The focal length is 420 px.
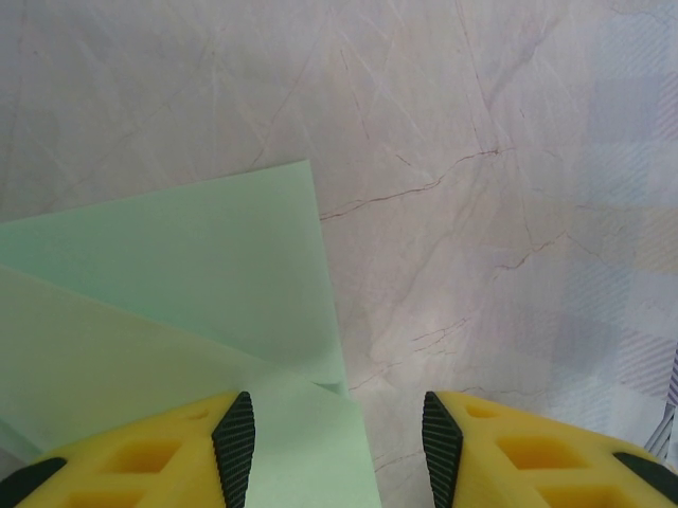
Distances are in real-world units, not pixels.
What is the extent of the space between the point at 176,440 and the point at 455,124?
11.6cm

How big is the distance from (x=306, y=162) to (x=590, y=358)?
26.2 cm

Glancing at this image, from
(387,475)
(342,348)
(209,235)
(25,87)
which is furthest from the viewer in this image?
(387,475)

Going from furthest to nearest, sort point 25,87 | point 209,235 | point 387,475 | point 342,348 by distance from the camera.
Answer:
1. point 387,475
2. point 342,348
3. point 209,235
4. point 25,87

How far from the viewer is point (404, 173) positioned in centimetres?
12.0

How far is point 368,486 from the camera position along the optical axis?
13.1cm

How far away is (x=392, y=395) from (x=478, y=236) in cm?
6.5

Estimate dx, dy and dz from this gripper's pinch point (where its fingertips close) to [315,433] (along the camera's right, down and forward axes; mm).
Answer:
(-6, 13, 19)

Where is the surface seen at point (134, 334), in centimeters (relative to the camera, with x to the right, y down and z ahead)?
(-3.7, 1.5, 7.6)

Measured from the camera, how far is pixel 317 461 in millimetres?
114

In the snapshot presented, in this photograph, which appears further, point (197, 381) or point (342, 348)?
point (342, 348)

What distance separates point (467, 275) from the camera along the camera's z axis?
0.151m

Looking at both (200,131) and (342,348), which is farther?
(342,348)

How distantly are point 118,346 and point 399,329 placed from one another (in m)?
0.081

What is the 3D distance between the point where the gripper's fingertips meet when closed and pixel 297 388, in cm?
1.6

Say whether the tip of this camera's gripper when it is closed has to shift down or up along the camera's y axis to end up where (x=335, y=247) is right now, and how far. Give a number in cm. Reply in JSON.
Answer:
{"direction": "up", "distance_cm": 3.7}

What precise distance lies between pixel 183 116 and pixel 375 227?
0.058 meters

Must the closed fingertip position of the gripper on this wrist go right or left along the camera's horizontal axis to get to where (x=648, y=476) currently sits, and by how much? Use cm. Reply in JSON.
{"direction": "right", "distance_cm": 4.3}

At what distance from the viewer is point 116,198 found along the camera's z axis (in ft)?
0.233

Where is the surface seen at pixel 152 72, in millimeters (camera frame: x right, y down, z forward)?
(-32, -32, 72)

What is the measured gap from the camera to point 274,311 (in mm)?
97

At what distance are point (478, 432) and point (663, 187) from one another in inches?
14.42

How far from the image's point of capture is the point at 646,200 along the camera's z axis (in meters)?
0.302

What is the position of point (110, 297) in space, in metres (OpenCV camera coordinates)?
(-0.039, 0.008, 0.073)

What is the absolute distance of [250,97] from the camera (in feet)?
0.278

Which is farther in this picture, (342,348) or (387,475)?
(387,475)

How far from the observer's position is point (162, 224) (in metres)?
0.077
